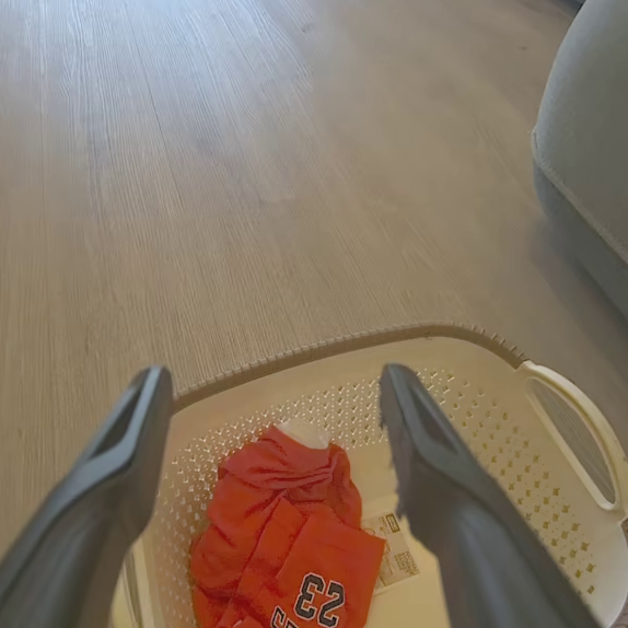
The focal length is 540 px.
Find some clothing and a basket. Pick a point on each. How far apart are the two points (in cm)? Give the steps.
Clothing: pixel (282, 566), depth ≈ 39.2 cm
Basket: pixel (536, 432), depth ≈ 37.5 cm
Difference across the image ≈ 20.6 cm
Depth difference = 39.2 - 37.5 = 1.7 cm
Total distance = sqrt(difference across the image^2 + depth difference^2) = sqrt(20.6^2 + 1.7^2) = 20.7 cm
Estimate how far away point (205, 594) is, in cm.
39.8
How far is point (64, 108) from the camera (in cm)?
88.8
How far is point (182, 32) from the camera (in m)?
1.035
